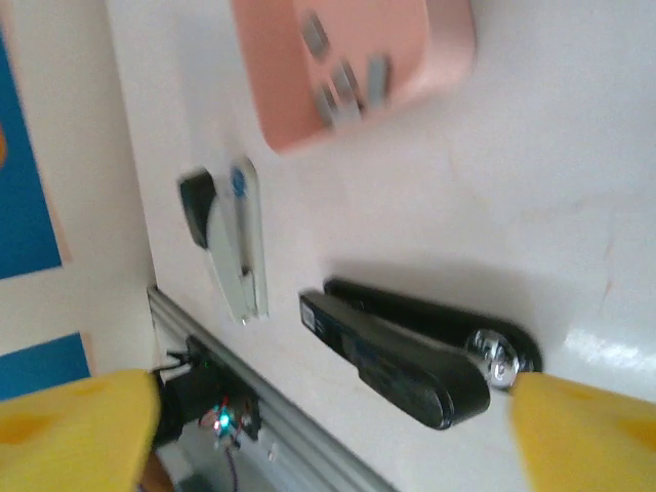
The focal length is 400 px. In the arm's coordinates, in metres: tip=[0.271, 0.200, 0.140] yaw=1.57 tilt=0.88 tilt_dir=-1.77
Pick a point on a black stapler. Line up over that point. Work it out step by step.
Black stapler: pixel (434, 358)
Spot straight below the gripper: (558, 267)
Offset right in the image ≈ -0.026 m
Offset up in the image ≈ -0.038 m
Image right, in the arm's axes = (cos(yaw), sin(yaw)) = (cos(1.57), sin(1.57)) = (0.001, 1.000)
Image up, in the arm's axes = (-sin(yaw), cos(yaw)) = (-1.000, 0.001)
Move = offset right × image right + offset up × image up = -0.026 × (0.001, 1.000) + (-0.038) × (-1.000, 0.001) = (0.038, -0.026) m
Goal = tip + move = (0.271, 0.200) + (0.038, -0.026) = (0.309, 0.174) m
Length of the move = √(0.038² + (-0.026)²) = 0.046 m
Lined up already (within 0.02 m)? 0.046 ≥ 0.02, so no
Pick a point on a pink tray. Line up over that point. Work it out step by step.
Pink tray: pixel (283, 99)
Spot straight below the gripper: (558, 267)
Offset right in the image ≈ -0.166 m
Offset up in the image ≈ 0.070 m
Image right, in the arm's axes = (cos(yaw), sin(yaw)) = (cos(1.57), sin(1.57)) = (0.001, 1.000)
Image up, in the arm's axes = (-sin(yaw), cos(yaw)) = (-1.000, 0.001)
Move = offset right × image right + offset up × image up = -0.166 × (0.001, 1.000) + 0.070 × (-1.000, 0.001) = (-0.070, -0.166) m
Goal = tip + move = (0.271, 0.200) + (-0.070, -0.166) = (0.201, 0.034) m
Length of the move = √((-0.070)² + (-0.166)²) = 0.180 m
Lined up already (within 0.02 m)? 0.180 ≥ 0.02, so no
